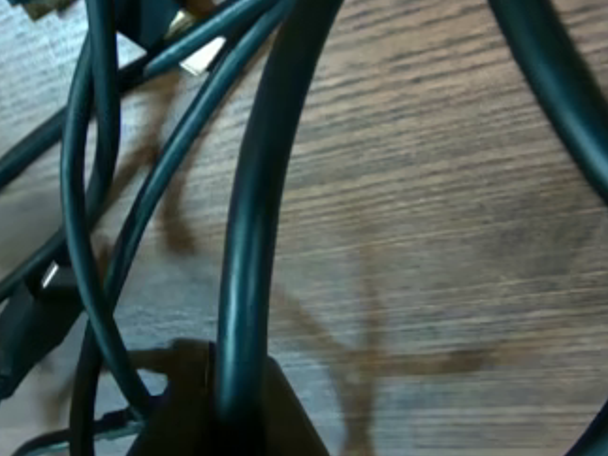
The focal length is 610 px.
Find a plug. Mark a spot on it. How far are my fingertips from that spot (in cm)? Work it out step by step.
Where the fingertips would meet: at (231, 385), depth ≈ 9.5 cm
Plug: at (40, 313), depth ≈ 16.6 cm
Ahead = object depth − fingertip depth = 16.6 − 9.5 = 7.1 cm
Right of the fingertips ≈ -5.2 cm
Down from the fingertips ≈ 0.7 cm
Straight-line distance = √(ahead² + right² + down²) = √(7.1² + (-5.2)² + 0.7²) = 8.8 cm
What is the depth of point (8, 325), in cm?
16.9
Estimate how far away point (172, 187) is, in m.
0.16
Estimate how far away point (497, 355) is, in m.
0.14
